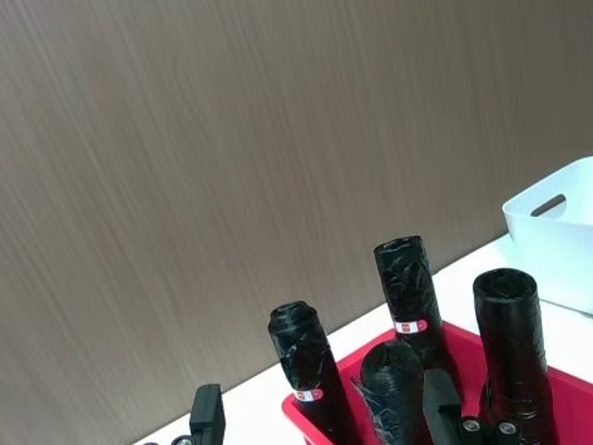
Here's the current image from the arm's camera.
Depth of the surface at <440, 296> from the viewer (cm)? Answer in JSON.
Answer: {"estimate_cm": 65.7}
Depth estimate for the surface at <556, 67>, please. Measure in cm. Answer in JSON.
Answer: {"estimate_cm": 74.9}
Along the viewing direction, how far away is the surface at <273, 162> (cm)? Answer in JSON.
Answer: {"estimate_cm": 57.7}
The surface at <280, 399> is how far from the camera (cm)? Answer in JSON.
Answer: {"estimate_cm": 55.7}
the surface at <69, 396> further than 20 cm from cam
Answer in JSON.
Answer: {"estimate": true}
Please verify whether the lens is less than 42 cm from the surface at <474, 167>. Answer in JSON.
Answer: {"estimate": false}
